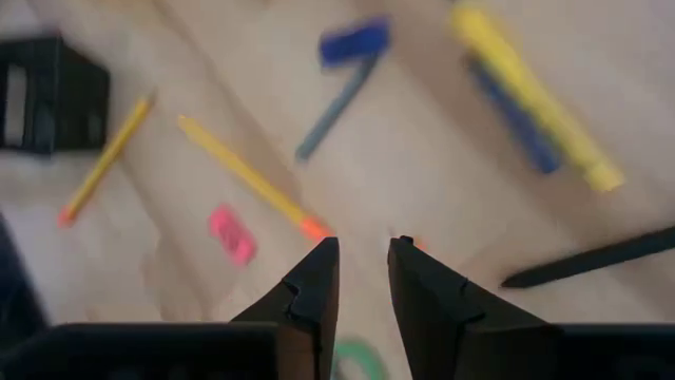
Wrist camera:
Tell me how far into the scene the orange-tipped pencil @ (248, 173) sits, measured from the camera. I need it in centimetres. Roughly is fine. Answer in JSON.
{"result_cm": 27}
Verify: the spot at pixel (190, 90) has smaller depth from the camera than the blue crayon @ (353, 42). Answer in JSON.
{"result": false}
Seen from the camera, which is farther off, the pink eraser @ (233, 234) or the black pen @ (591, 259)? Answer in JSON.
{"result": "pink eraser"}
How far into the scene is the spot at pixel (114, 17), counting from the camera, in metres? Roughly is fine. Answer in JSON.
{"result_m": 0.34}
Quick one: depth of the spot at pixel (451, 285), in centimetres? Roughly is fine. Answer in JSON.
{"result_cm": 7}
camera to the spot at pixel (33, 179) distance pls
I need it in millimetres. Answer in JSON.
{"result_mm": 392}
